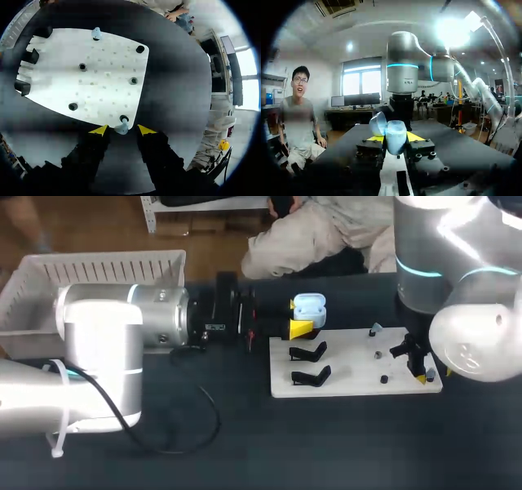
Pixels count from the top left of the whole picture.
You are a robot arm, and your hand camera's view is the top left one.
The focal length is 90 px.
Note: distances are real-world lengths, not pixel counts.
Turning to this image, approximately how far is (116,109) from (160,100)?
0.293 feet

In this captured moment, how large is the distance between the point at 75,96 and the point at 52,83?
2.02 inches

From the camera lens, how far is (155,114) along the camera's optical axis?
0.520 feet

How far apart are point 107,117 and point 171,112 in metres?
0.135

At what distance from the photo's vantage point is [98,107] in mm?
126

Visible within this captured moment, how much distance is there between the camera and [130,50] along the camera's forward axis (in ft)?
0.456

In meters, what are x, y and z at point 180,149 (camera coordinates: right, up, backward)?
(0.170, -0.169, -0.189)

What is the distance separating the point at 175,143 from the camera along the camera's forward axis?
0.180 m

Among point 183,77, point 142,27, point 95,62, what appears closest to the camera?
point 95,62

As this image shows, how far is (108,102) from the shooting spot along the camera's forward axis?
0.428ft

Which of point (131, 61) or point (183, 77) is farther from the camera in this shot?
point (183, 77)

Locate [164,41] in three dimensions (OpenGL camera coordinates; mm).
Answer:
(95, 133, -169)

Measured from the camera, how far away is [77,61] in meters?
0.117

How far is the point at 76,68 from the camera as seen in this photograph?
11.7cm

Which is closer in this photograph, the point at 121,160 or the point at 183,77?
the point at 121,160

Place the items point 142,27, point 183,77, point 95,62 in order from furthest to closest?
point 183,77
point 142,27
point 95,62

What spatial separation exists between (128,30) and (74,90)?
15.6 centimetres

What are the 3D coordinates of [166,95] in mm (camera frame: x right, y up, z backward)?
(84, 0, -166)

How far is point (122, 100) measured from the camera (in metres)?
0.136

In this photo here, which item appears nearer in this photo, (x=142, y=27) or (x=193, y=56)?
(x=142, y=27)

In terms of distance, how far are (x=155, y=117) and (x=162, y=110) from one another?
0.023 meters

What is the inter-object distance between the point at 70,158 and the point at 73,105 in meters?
0.079

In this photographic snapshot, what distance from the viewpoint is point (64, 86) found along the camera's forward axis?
11.2 centimetres
